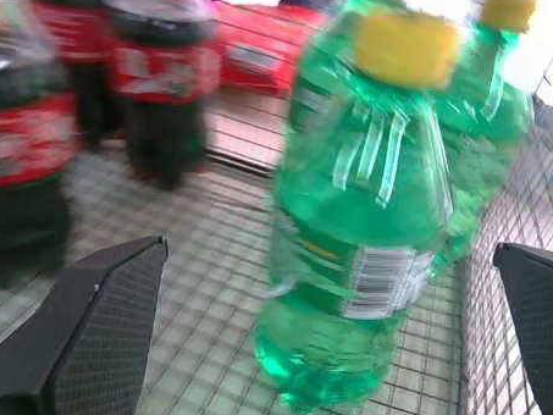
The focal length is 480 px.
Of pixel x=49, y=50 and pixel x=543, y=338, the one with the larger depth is pixel x=49, y=50.
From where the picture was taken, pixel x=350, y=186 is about 14.5 cm away.
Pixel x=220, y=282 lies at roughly 29.1 cm from the camera.
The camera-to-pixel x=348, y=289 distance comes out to 15.9 cm.
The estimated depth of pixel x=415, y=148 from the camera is 14.1 cm.
